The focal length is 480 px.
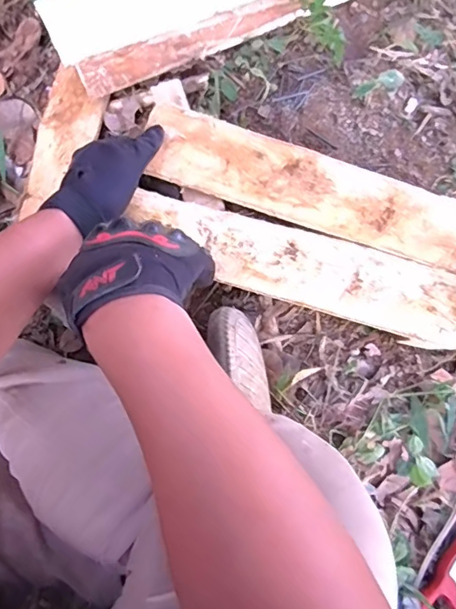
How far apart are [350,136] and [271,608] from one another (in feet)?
1.804

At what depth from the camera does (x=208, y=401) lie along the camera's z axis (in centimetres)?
27.4

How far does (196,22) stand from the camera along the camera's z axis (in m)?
0.602

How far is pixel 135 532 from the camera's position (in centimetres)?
34.7

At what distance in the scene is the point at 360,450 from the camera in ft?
1.833

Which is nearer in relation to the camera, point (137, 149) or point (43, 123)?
point (137, 149)

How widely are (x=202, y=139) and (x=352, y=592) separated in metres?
0.446

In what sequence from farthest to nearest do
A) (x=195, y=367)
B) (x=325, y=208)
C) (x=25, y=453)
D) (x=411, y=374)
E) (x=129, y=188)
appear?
(x=411, y=374)
(x=325, y=208)
(x=129, y=188)
(x=25, y=453)
(x=195, y=367)

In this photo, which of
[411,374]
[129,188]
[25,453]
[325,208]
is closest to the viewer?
[25,453]

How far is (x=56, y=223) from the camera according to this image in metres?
0.418

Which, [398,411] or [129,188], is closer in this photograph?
[129,188]

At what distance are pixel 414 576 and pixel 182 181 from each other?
53.5 centimetres

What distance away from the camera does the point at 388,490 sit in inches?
22.71

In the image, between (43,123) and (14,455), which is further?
(43,123)

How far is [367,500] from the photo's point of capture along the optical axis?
0.345 m

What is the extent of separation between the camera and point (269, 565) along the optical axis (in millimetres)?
238

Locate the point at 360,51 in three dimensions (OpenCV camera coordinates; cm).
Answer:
(17.6, -33.7, 64.3)

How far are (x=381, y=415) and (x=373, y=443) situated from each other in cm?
3.5

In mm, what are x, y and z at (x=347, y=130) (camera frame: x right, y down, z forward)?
(154, -223, 620)

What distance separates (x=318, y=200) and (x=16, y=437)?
38.7 centimetres

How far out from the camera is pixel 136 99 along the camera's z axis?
0.623 metres

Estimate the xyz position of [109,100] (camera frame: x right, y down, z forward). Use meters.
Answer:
(-0.153, -0.262, 0.623)
